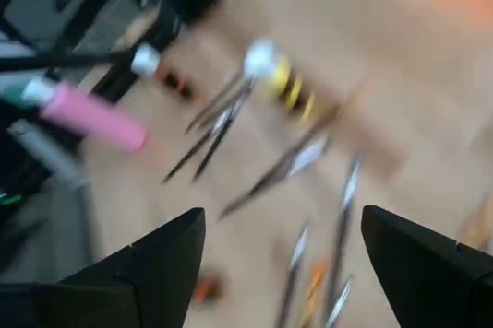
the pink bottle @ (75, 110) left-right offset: 25.8 centimeters to the left
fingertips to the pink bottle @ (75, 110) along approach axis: 29.9 centimeters
